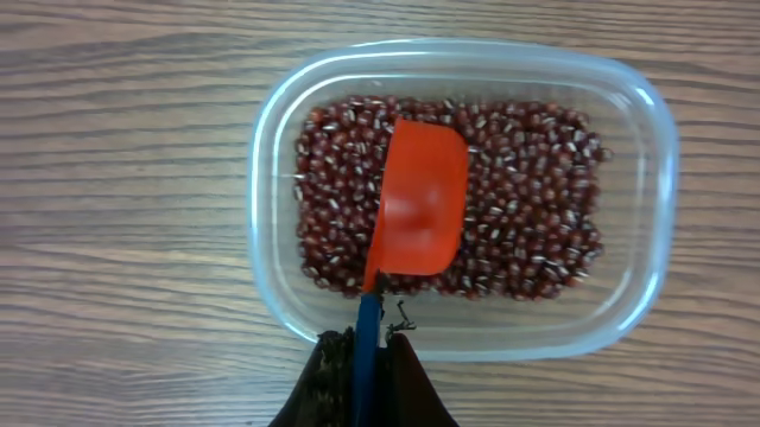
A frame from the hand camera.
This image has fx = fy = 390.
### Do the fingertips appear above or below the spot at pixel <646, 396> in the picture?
above

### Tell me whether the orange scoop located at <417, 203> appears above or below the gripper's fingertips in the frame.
above

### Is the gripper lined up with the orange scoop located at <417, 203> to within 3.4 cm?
yes

